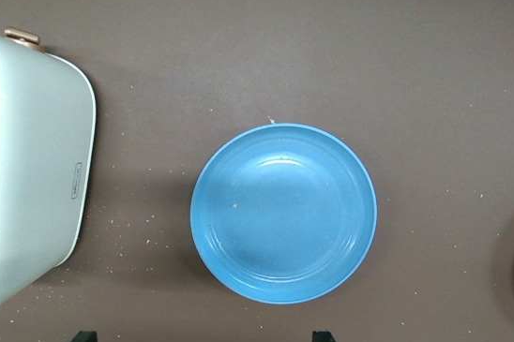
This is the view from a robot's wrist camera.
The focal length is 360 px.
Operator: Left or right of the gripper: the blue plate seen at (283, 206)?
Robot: Right
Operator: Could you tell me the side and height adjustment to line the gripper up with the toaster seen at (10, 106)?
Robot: Left: 5 inches and up: 5 inches
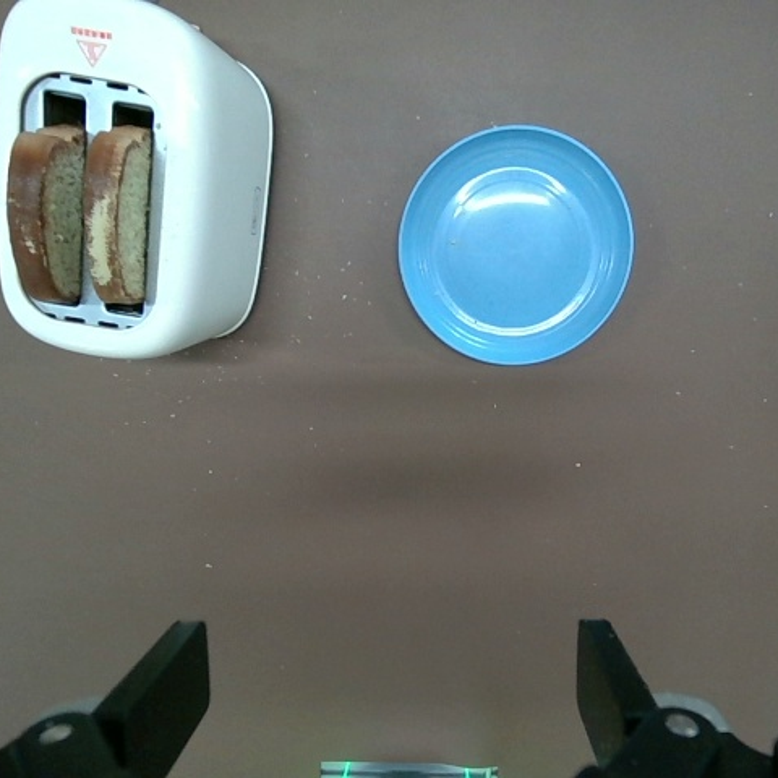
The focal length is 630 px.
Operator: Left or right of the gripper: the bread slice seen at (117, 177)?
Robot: Left
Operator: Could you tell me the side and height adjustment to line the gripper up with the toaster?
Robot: Left: 7 inches and up: 9 inches
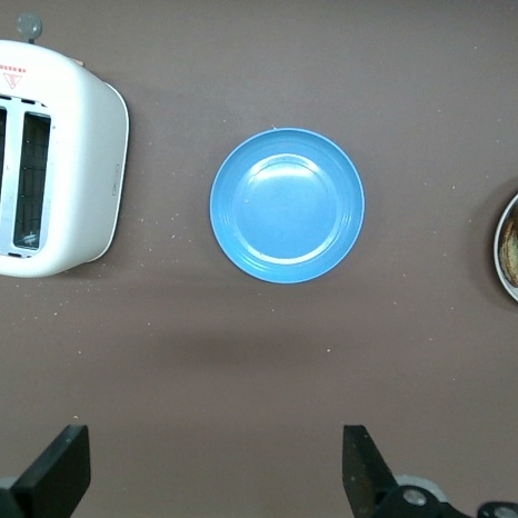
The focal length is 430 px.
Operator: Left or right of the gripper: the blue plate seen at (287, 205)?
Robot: Right
